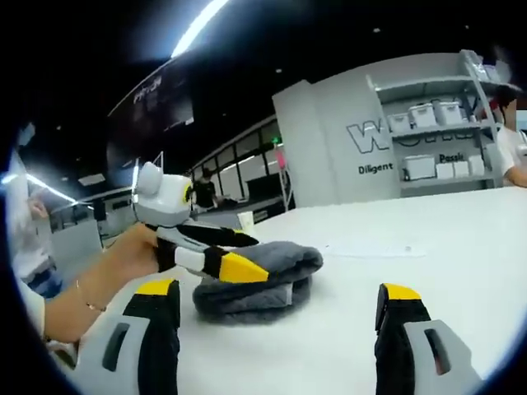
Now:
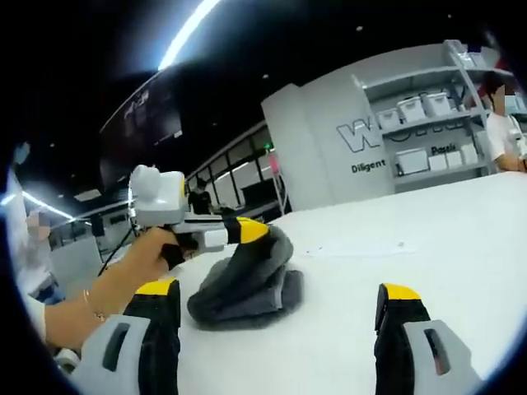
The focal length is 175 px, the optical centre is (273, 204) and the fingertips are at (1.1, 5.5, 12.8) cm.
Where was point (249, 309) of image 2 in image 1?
[256, 303]
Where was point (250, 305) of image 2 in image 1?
[257, 300]
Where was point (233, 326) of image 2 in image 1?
[239, 320]
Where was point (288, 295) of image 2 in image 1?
[295, 291]
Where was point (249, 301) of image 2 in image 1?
[255, 296]
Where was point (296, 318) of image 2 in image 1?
[303, 315]
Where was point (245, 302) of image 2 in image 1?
[252, 296]
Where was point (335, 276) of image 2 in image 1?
[342, 275]
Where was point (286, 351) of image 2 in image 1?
[292, 349]
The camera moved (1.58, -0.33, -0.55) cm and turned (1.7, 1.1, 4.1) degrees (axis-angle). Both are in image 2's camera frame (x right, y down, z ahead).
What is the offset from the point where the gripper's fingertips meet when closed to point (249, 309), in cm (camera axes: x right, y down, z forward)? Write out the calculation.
Same point in image 1: (256, 303)
Lens distortion: too large to triangulate
Depth: about 21.4 cm
Right of the camera: about -3.3 cm
Down from the camera: about 14.7 cm
From the fingertips = (right, down, depth) - fingertips = (-3.3, 14.7, 21.4) - (1.1, 5.5, 12.8) = (-4.4, 9.2, 8.6) cm
Between the fingers? no
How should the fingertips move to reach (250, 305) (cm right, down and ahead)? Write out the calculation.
Same point in image 1: (257, 300)
Lens distortion: too large to triangulate
Depth: about 21.5 cm
Right of the camera: about -3.2 cm
Down from the camera: about 14.2 cm
From the fingertips = (right, down, depth) - fingertips = (-3.2, 14.2, 21.5) - (1.1, 5.5, 12.8) = (-4.3, 8.7, 8.7) cm
Between the fingers? no
